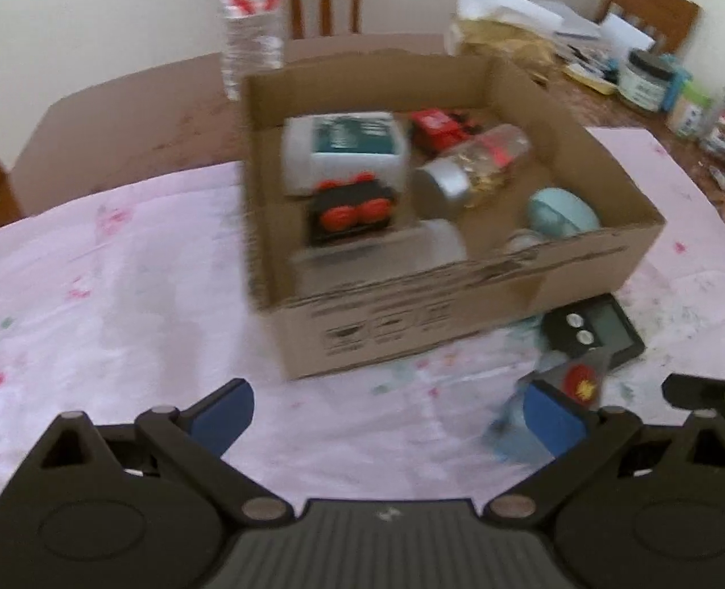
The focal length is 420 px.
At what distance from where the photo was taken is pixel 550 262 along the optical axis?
208 mm

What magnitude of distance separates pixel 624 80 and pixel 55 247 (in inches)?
27.38

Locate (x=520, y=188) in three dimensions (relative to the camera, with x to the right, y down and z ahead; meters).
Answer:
(0.127, -0.086, 0.318)

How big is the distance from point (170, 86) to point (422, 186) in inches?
15.42

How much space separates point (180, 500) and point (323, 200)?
0.639ft

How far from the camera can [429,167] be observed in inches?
10.31

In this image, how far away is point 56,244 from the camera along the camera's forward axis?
11.64 inches

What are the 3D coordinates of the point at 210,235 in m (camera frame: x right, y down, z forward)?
(-0.114, -0.044, 0.301)

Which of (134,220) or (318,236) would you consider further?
(134,220)

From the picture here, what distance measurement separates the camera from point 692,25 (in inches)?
30.53

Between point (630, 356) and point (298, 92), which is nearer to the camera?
point (630, 356)

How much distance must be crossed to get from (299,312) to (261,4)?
33.3 cm

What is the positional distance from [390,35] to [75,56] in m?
1.003

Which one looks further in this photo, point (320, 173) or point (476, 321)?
point (320, 173)

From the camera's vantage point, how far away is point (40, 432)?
0.673ft

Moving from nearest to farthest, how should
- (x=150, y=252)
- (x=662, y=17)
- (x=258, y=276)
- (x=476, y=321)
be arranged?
(x=258, y=276), (x=476, y=321), (x=150, y=252), (x=662, y=17)

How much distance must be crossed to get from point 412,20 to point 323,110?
1043mm

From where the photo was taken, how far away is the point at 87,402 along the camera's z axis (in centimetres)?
22.1

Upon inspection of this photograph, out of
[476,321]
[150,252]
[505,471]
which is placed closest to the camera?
[505,471]

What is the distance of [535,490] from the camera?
0.206ft

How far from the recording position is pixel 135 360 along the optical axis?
0.240 meters

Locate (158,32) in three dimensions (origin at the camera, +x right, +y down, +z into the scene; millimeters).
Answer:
(-596, -736, 933)

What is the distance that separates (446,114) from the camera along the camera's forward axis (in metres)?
0.332
